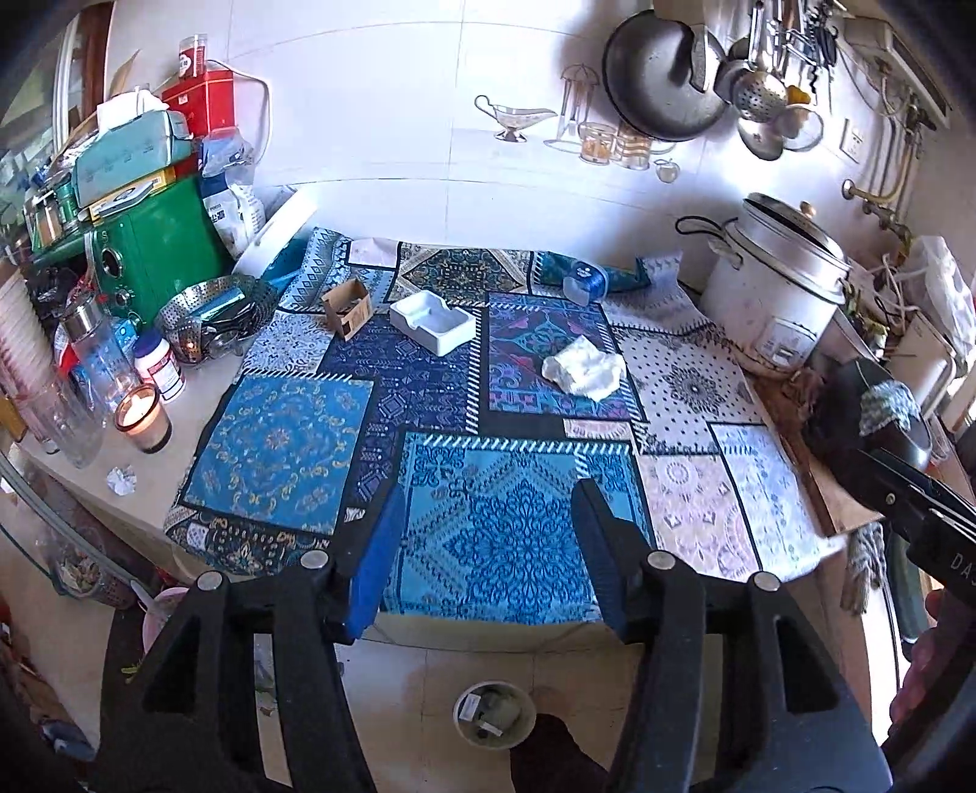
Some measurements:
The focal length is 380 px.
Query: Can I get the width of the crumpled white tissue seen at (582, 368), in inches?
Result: 3.5
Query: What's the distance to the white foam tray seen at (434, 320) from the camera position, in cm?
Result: 52.1
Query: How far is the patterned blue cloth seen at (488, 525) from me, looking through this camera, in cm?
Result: 32.5
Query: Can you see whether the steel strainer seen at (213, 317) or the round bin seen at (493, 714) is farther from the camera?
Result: round bin
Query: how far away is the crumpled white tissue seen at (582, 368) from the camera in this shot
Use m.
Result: 0.460
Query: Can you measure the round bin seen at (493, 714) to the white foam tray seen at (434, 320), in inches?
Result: 34.4
